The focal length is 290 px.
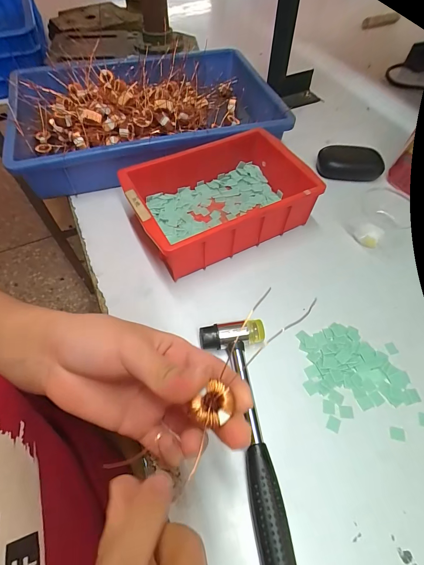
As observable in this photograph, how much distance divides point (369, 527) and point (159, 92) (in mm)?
529

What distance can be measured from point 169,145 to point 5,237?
4.154 feet

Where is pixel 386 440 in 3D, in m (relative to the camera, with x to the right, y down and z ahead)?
(0.144, 0.131, 0.242)

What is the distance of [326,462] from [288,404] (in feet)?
0.164

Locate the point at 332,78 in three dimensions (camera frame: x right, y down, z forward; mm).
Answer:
(214, -364, 521)

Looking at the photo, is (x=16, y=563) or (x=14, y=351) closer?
(x=16, y=563)

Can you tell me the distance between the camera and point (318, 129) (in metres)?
0.541

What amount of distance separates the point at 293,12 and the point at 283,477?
1.966 ft

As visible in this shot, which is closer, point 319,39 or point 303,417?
point 303,417

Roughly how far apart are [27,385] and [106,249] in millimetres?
192

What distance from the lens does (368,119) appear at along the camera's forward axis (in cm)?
52.9

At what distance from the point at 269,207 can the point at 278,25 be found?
33.6 centimetres

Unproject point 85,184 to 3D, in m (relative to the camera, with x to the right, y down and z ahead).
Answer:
(-0.164, -0.127, 0.379)

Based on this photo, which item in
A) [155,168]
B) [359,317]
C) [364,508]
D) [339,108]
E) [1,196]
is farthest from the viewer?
[1,196]

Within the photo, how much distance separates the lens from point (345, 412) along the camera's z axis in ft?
0.832

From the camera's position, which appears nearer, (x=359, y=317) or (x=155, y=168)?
(x=359, y=317)

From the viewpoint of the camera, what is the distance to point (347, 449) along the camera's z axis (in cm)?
23.9

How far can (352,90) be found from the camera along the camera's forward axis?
1.690 feet

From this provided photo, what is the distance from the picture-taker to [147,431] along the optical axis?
0.617ft

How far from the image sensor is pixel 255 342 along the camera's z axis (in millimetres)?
277

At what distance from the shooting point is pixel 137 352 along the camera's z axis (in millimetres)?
162

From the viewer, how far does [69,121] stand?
382 millimetres

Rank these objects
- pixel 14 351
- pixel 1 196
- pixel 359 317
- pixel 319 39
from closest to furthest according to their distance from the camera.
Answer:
1. pixel 14 351
2. pixel 359 317
3. pixel 319 39
4. pixel 1 196
